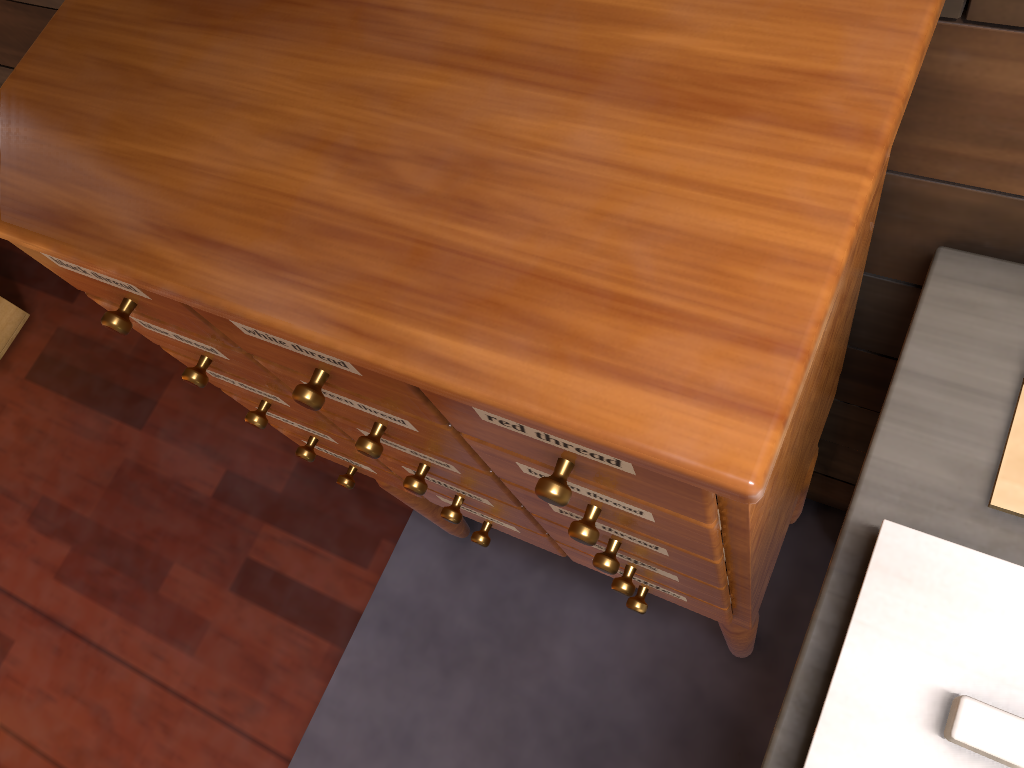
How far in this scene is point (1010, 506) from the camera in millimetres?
544

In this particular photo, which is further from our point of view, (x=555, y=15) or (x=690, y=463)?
(x=555, y=15)

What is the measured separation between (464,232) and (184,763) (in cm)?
132.6

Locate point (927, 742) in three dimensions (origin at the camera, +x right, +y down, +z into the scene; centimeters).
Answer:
(22.5, 19.4, 46.5)

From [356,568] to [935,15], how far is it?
1.273 m

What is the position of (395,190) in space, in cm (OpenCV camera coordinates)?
(-6.2, -10.4, 46.0)

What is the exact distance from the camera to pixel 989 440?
22.41 inches

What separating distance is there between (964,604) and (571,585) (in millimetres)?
930

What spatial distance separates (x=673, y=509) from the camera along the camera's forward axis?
468mm

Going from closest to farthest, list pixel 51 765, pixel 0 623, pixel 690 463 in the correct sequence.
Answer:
pixel 690 463, pixel 51 765, pixel 0 623

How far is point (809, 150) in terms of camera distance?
0.405 metres

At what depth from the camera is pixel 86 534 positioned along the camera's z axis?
5.441 feet

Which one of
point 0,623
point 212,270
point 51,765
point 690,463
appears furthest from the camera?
point 0,623

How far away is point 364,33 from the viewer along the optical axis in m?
0.514

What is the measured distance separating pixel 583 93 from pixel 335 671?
120.2cm

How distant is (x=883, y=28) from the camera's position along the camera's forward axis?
1.385 feet

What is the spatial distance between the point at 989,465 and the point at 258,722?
124.2 centimetres

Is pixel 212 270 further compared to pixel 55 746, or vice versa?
pixel 55 746

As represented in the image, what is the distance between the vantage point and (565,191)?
16.98 inches

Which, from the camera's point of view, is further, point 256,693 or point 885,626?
point 256,693

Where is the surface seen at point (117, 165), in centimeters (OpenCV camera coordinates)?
(-24.0, -13.3, 52.3)

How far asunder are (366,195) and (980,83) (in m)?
0.360

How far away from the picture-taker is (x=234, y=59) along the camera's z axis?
1.753 feet
